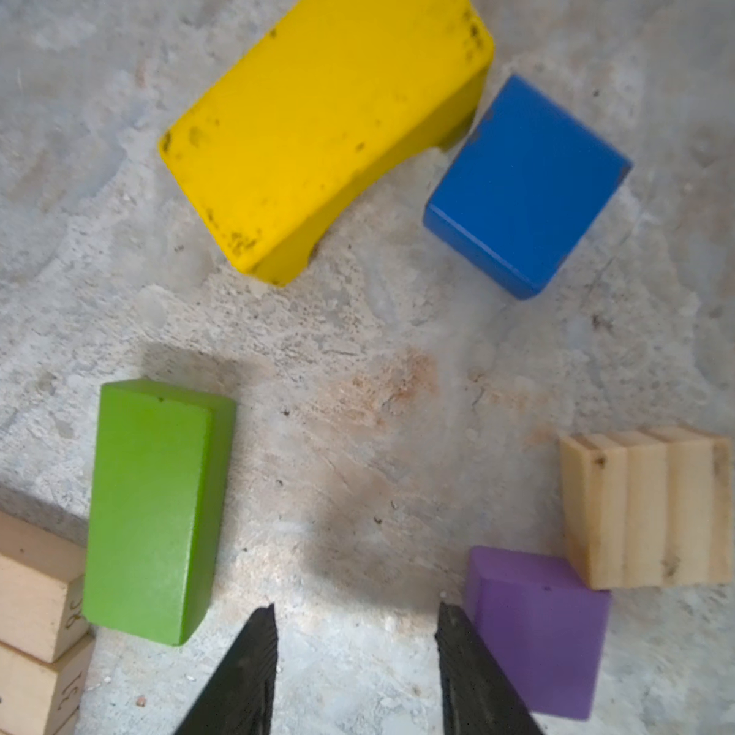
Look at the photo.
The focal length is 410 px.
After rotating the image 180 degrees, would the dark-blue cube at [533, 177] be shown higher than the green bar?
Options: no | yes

no

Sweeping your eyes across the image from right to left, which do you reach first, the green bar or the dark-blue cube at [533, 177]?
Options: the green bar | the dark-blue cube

the dark-blue cube

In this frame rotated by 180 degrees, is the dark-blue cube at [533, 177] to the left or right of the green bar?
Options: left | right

left

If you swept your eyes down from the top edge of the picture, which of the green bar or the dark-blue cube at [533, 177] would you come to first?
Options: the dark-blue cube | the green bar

the dark-blue cube

